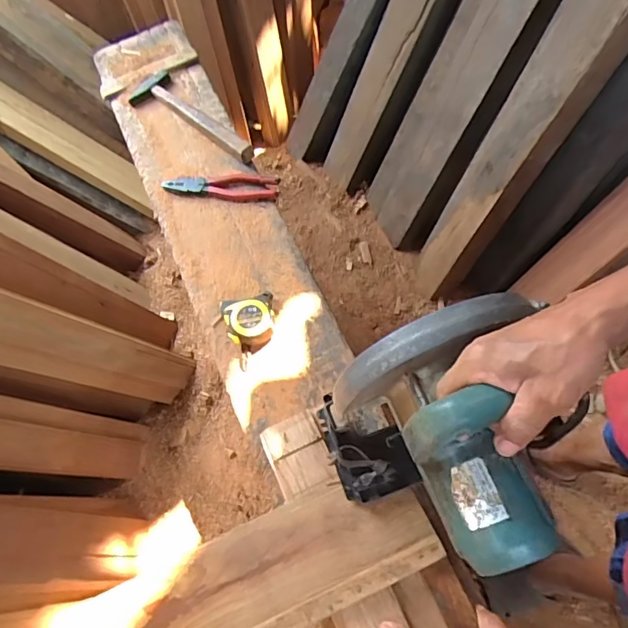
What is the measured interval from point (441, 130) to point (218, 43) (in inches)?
23.35

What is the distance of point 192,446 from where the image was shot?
0.949 metres

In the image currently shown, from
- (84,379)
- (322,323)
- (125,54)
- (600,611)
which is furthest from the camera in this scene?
(600,611)

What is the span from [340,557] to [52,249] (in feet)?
2.574

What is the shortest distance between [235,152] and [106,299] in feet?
1.272

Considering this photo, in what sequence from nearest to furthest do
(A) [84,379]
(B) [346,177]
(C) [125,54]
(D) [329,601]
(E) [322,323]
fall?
(D) [329,601], (E) [322,323], (A) [84,379], (C) [125,54], (B) [346,177]

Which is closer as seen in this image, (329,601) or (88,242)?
(329,601)

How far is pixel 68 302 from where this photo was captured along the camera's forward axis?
0.855m

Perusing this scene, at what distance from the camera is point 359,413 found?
50.7 centimetres

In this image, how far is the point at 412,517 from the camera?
53.4cm

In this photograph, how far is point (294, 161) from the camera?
1.441 m

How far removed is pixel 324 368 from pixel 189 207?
34.8 centimetres

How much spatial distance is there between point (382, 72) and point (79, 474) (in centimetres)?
106.0

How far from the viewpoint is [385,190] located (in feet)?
4.398

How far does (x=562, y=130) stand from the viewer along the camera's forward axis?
91.4 centimetres

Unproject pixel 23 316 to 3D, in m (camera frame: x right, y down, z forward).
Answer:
(-0.425, 0.004, 0.724)

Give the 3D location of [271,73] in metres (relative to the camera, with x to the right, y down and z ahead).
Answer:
(-0.115, -0.648, 1.331)

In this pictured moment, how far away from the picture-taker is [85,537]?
0.741m

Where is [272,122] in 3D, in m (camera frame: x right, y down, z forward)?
(-0.121, -0.555, 1.433)

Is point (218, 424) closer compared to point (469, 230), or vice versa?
point (218, 424)

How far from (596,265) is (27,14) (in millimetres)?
1337

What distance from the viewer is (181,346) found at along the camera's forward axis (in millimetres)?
1108

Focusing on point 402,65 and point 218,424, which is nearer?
point 218,424
